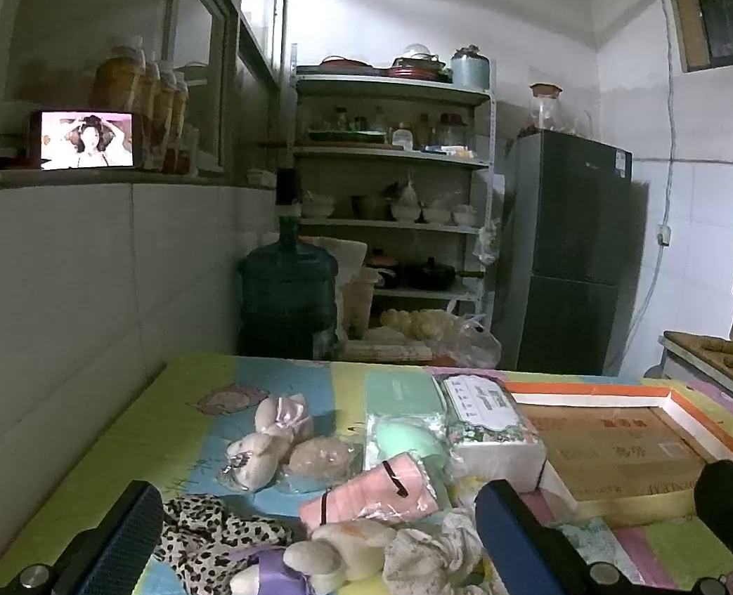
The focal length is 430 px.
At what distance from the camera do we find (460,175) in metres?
2.26

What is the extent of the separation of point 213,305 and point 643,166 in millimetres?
2341

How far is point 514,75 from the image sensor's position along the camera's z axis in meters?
2.30

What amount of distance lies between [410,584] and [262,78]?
225.0 centimetres

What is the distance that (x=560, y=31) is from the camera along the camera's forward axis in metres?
2.24

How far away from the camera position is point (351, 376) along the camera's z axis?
0.55 meters

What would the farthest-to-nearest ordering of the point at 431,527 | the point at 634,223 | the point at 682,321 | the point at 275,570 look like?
the point at 634,223
the point at 682,321
the point at 431,527
the point at 275,570

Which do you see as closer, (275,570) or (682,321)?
(275,570)

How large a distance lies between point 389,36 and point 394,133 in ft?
2.15

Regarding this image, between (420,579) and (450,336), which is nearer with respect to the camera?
(420,579)

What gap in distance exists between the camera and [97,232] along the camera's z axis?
0.39 metres

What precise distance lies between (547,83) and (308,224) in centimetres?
177.1

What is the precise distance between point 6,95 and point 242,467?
0.42 metres

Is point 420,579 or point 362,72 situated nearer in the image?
point 420,579

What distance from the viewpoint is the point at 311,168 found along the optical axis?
2236 millimetres

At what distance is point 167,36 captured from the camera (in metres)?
0.68

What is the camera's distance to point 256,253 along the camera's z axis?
111.6 centimetres

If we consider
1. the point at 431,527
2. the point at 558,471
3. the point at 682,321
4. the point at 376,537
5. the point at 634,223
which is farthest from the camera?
the point at 634,223

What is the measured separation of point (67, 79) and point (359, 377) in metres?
0.54

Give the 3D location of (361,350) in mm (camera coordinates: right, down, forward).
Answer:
(-13, 144, 1174)

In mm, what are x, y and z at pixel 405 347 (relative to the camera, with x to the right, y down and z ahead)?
(109, 139, 1206)

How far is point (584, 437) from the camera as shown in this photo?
1.369 ft

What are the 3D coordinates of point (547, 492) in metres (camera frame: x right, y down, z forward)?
(0.157, 0.157, 0.314)
